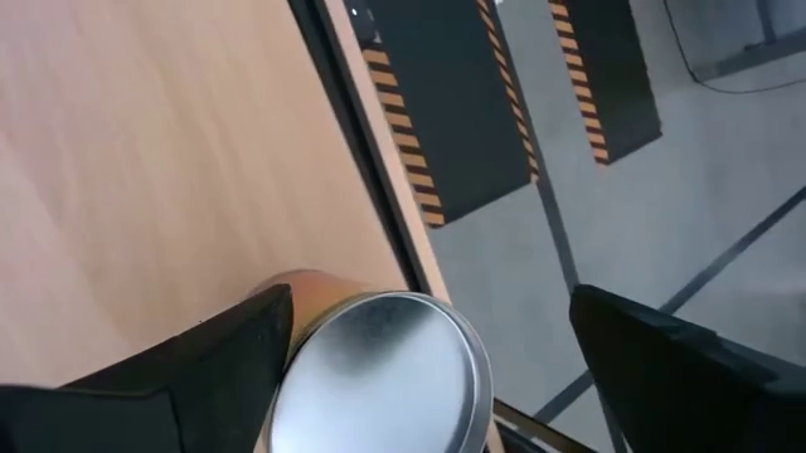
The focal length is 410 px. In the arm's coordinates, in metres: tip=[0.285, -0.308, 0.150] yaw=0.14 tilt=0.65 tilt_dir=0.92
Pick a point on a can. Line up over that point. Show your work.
Can: pixel (378, 371)
Where the gripper would land: (398, 292)
Gap right in the image ≈ -0.006 m
Gap up in the image ≈ -0.025 m
Image right, in the arm's axes = (cos(yaw), sin(yaw)) = (cos(0.14), sin(0.14)) = (0.990, 0.140)
Image up, in the arm's axes = (-sin(yaw), cos(yaw)) = (-0.140, 0.990)
Move = gap right × image right + gap up × image up = -0.006 × (0.990, 0.140) + (-0.025) × (-0.140, 0.990) = (-0.002, -0.026) m
Target = tip + move = (0.285, -0.308) + (-0.002, -0.026) = (0.283, -0.334) m
Distance to move = √((-0.002)² + (-0.026)²) = 0.026 m
Lined up to begin with (within 0.02 m)? 0.026 ≥ 0.02, so no
